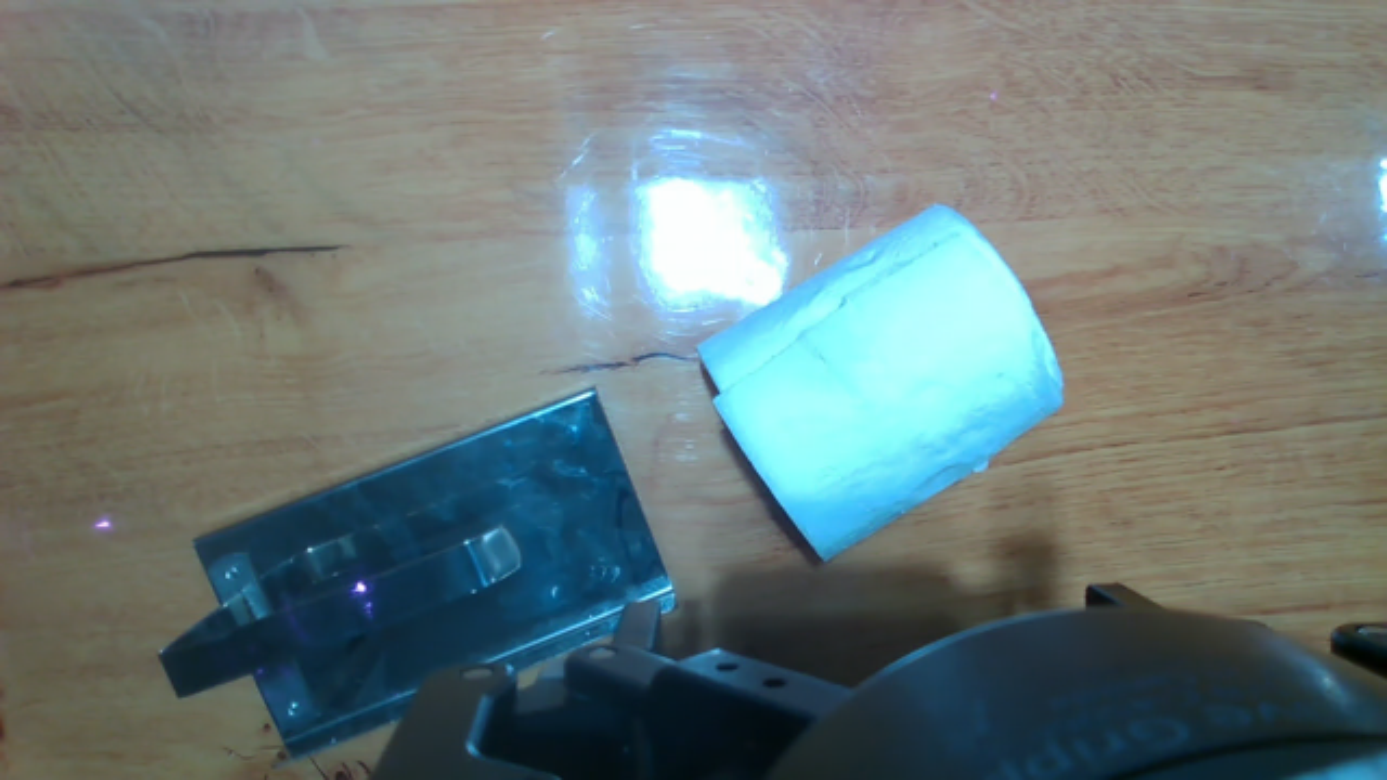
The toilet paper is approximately 4.2 in in width.
